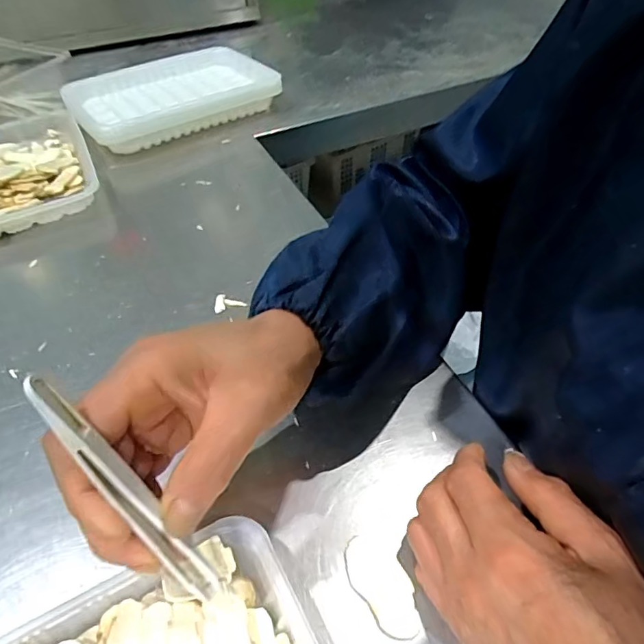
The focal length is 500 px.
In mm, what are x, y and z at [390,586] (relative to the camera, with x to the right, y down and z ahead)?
(34, 131, 247)

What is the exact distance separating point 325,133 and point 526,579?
22.08 inches

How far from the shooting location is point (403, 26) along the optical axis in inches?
31.73

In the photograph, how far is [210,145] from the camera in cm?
57.7

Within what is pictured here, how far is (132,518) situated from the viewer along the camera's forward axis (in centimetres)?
18.5

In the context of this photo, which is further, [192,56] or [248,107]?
[192,56]

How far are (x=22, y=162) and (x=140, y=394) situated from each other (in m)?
0.471

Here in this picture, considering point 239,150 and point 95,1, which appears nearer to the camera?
point 239,150

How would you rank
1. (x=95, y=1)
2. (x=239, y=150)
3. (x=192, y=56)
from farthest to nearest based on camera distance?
1. (x=95, y=1)
2. (x=192, y=56)
3. (x=239, y=150)

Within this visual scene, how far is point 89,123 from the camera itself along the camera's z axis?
59.2 cm

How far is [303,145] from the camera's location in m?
0.637

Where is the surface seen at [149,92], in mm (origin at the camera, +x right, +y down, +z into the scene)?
(-226, -300, 651)

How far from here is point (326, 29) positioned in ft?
2.722

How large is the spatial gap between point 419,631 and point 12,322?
1.148 ft

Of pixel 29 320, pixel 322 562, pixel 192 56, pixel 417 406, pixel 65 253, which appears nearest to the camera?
pixel 322 562

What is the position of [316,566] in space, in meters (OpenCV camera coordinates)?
(-0.003, 0.125, 0.255)

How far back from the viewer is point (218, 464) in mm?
189

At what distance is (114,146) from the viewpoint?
0.565 meters

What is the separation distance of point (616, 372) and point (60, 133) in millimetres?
635

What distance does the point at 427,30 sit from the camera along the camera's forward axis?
788 mm

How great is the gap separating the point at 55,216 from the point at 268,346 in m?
0.359

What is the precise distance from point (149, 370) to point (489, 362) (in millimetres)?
205

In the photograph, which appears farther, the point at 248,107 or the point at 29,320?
the point at 248,107
